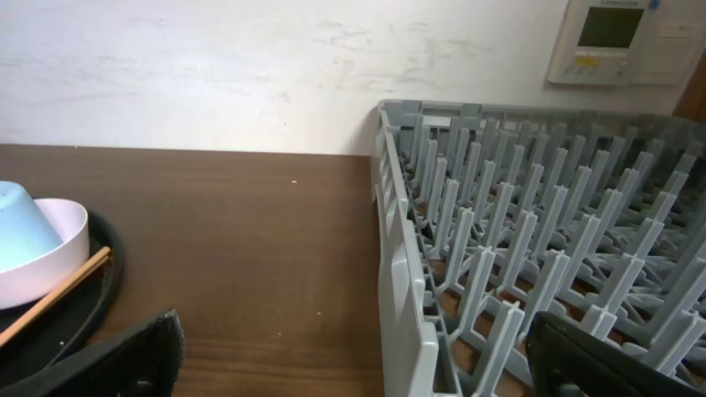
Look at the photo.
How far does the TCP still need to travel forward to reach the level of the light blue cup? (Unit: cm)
About 19 centimeters.
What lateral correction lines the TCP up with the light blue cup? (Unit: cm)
Left: 28 centimeters.
